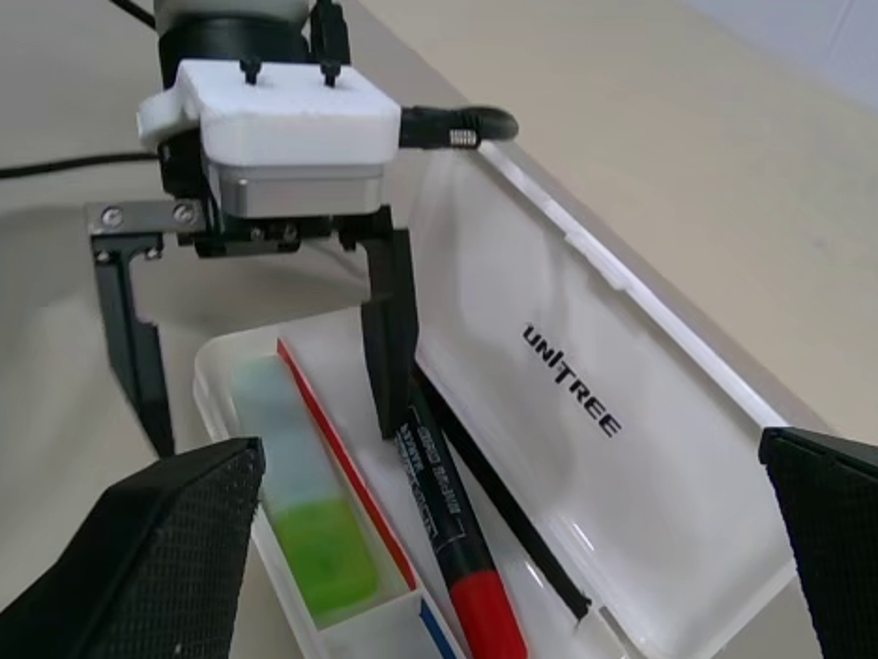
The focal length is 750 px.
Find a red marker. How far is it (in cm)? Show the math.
Location: (453, 528)
Opposite edges: (433, 546), (479, 529)
Span in pixels = sqrt((479 - 433)^2 + (546 - 529)^2) = 49 px
True span: about 1.6 cm
Distance = focal length * true span / span in pixels = 750 * 1.6 / 49 = 24.5 cm
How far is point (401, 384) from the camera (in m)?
0.26
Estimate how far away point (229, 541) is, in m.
0.09
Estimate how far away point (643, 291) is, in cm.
23.4
